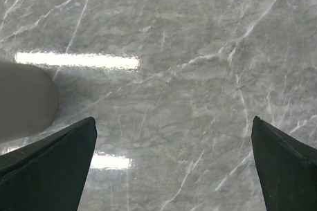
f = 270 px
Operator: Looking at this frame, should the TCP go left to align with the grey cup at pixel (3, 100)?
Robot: Yes
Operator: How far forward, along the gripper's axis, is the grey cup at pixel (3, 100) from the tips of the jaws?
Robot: 0.089 m
